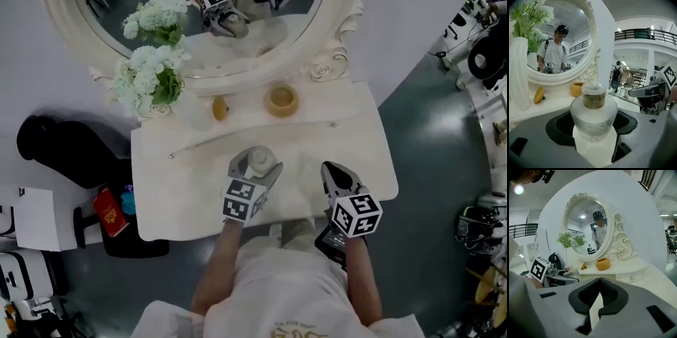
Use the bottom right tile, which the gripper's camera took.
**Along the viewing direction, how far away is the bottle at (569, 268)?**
7.8 inches.

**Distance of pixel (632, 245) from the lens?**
10.4 inches.

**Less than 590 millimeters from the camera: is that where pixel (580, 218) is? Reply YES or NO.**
YES.

